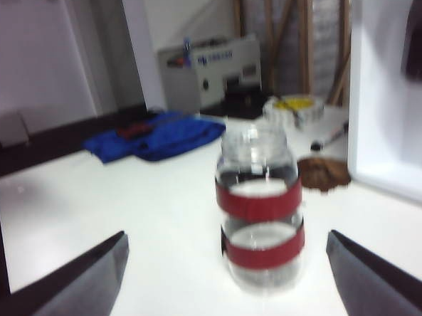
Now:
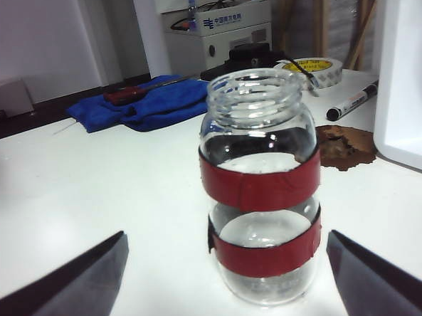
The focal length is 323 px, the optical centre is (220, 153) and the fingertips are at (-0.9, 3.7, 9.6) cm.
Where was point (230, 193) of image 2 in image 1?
[239, 209]
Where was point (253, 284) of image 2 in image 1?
[256, 278]
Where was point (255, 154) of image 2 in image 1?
[256, 181]
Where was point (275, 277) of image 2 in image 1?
[272, 272]
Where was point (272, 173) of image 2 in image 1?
[268, 195]
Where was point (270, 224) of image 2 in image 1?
[267, 231]
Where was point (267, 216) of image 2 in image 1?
[265, 226]
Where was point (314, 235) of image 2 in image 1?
[299, 238]
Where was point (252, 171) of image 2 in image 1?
[253, 193]
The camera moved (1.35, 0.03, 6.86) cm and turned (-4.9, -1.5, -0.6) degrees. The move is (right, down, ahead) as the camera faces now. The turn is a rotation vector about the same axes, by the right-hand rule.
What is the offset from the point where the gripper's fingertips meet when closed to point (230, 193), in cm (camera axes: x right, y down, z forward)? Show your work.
In image 1: (239, 209)
Lens distortion: small
Corrected for the turn = (239, 209) rotated by (4.9, 1.5, 0.6) degrees = (247, 181)
Parallax in x = 247 - 230 = 17 px
Pixels from centre = 247 - 220 = 27 px
Depth = (focal length × move right - pixels from centre × move ahead) / parallax = (323 × 1.35 - 27 × 6.86) / 17 = (436.05 - 185.22) / 17 = 250.83 / 17 = 14.8 cm
Right of the camera = (x - centre x) × depth / focal length = (230 - 220) × 14.8 / 323 = 0.5 cm
Down from the camera = (y - centre y) × depth / focal length = (193 - 153) × 14.8 / 323 = 1.8 cm
Offset = (right, down, depth) - fingertips = (0.5, 1.8, 14.8) - (-0.9, 3.7, 9.6) = (1.4, -1.9, 5.2) cm
Between the fingers? no
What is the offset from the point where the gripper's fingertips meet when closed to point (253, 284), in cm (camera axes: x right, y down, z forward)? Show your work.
In image 1: (256, 278)
Lens distortion: small
Corrected for the turn = (256, 278) rotated by (4.9, 1.5, 0.6) degrees = (262, 248)
Parallax in y = 248 - 284 = -36 px
Pixels from centre = 248 - 153 = 95 px
Depth = (focal length × move down - pixels from centre × move ahead) / parallax = (323 × 0.03 - 95 × 6.86) / (-36) = (9.69 - 651.7) / (-36) = -642.01 / (-36) = 17.8 cm
Right of the camera = (x - centre x) × depth / focal length = (253 - 220) × 17.8 / 323 = 1.8 cm
Down from the camera = (y - centre y) × depth / focal length = (284 - 153) × 17.8 / 323 = 7.2 cm
Offset = (right, down, depth) - fingertips = (1.8, 7.2, 17.8) - (-0.9, 3.7, 9.6) = (2.7, 3.5, 8.2) cm
Between the fingers? no
